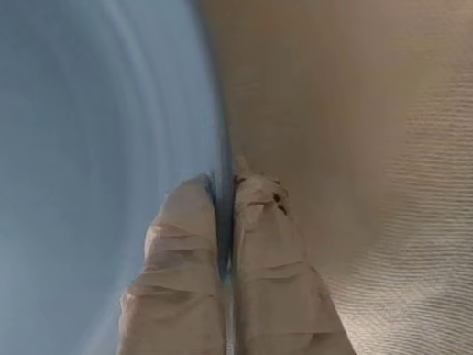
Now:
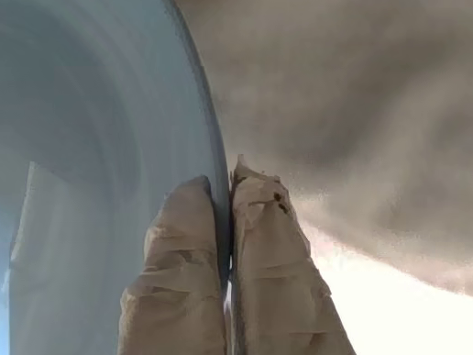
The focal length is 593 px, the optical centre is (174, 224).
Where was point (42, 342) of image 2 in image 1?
out of view
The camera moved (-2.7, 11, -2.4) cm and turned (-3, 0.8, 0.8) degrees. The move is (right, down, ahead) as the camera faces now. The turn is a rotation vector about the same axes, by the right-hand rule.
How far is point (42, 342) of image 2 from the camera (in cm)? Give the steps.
Same point in image 1: out of view, so can't triangulate
Depth by eye ~ 18.4 cm
